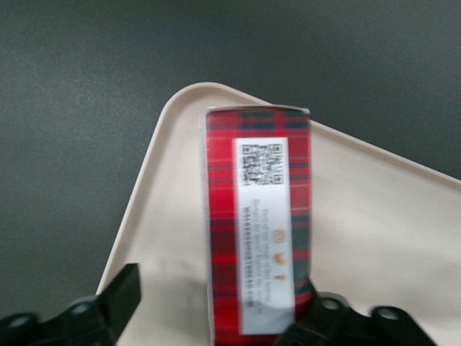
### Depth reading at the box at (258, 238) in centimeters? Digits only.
10.6

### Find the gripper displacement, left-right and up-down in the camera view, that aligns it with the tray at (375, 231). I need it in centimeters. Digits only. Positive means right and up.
(+12.5, +0.1)

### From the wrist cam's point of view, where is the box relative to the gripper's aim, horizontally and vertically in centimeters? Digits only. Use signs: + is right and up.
(+2.2, +3.8)

